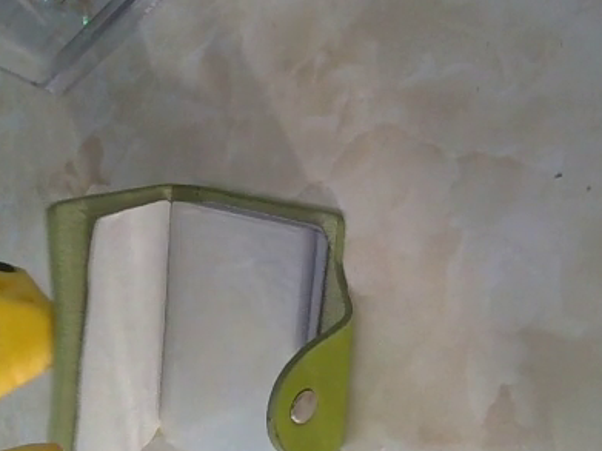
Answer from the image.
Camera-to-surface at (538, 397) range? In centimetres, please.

Maybe 15.2cm.

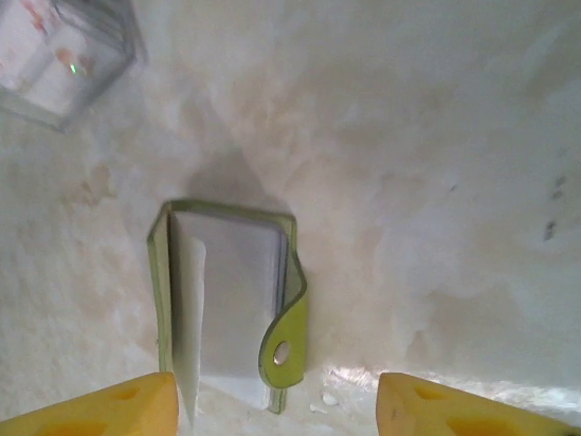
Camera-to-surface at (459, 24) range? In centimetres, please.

Maybe 14.6cm.

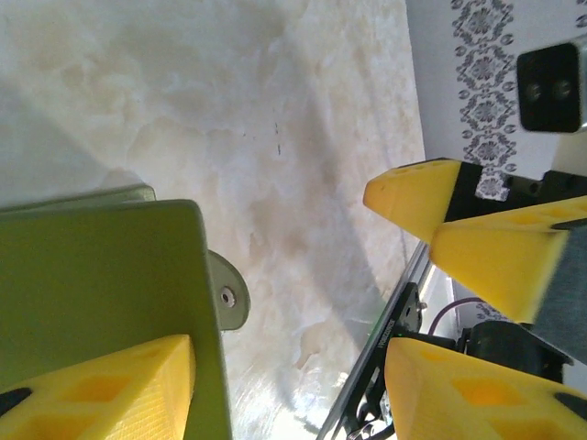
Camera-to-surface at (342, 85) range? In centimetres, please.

Maybe 30.8cm.

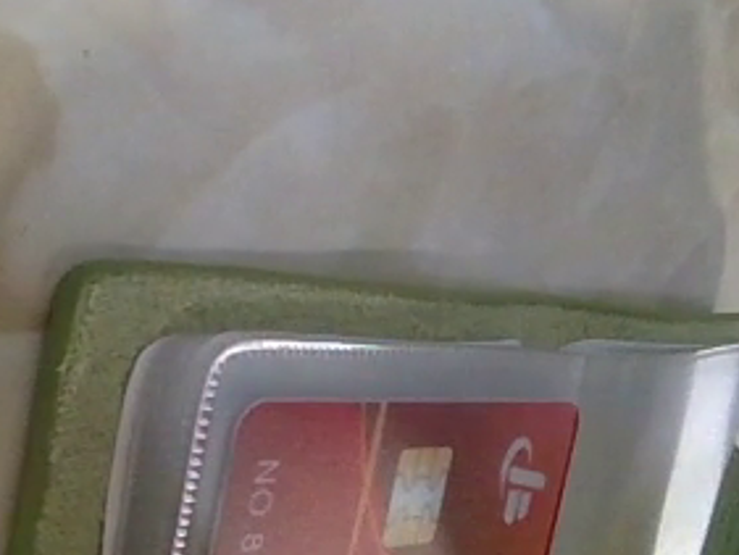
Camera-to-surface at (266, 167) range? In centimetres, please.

Maybe 9.8cm.

